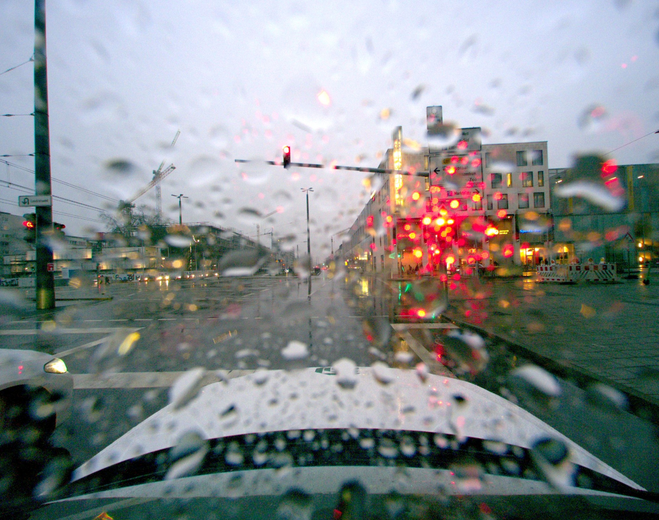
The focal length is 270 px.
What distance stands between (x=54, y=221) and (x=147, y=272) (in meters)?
67.8

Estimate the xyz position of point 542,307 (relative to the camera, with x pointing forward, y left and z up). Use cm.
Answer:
(798, -644, -142)

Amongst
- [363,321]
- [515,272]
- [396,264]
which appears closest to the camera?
[515,272]

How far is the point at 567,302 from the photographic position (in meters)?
8.58

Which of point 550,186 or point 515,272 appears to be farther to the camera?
point 515,272

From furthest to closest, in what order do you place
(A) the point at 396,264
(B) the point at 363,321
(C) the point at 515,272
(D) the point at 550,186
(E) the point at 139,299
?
(B) the point at 363,321, (A) the point at 396,264, (C) the point at 515,272, (E) the point at 139,299, (D) the point at 550,186

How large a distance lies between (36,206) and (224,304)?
305 inches

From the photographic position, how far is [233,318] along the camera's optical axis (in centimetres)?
806

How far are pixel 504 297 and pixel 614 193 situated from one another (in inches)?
2265

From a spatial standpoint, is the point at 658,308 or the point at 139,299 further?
the point at 139,299

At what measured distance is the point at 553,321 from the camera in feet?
20.0

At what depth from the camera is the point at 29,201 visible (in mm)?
10239

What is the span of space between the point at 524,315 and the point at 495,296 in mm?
3925

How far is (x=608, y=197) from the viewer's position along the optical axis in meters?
46.5

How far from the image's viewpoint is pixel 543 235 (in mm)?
24745

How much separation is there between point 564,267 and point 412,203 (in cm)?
1302

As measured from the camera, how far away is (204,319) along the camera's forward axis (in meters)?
8.00

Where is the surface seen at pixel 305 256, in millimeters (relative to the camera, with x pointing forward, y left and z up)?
(40151, 3586, 489)

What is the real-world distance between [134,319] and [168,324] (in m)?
1.46

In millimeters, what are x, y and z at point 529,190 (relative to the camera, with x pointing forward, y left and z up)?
(9622, -7203, 2481)

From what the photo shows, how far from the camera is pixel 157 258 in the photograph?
69661 mm

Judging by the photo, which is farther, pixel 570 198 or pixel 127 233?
pixel 127 233

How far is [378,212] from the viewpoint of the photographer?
183 ft
